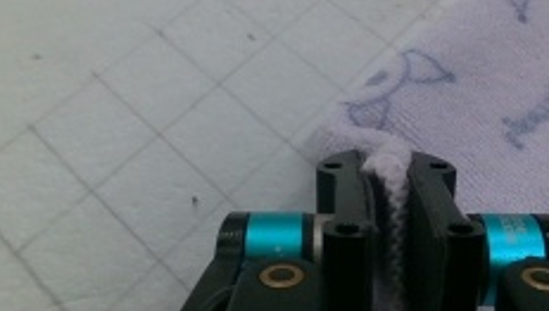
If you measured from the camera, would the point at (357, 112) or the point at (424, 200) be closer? The point at (424, 200)
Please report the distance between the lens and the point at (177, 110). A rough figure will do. Approx. 5 inches
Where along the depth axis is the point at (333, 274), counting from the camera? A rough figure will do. Approx. 3 inches
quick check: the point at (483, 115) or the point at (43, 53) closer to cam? The point at (483, 115)
